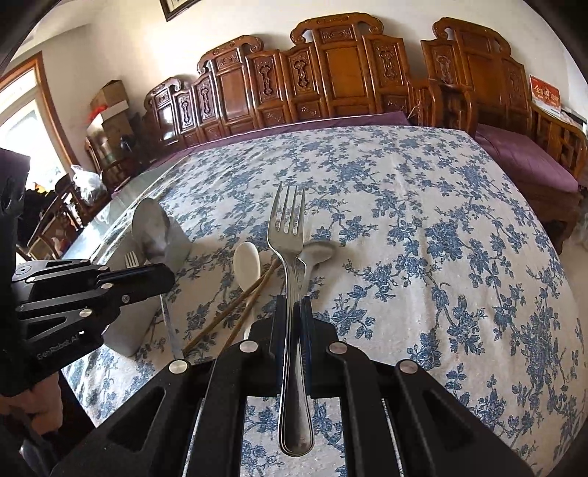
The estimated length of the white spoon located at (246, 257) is 0.055 m.
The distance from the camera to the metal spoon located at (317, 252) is 0.257 m.
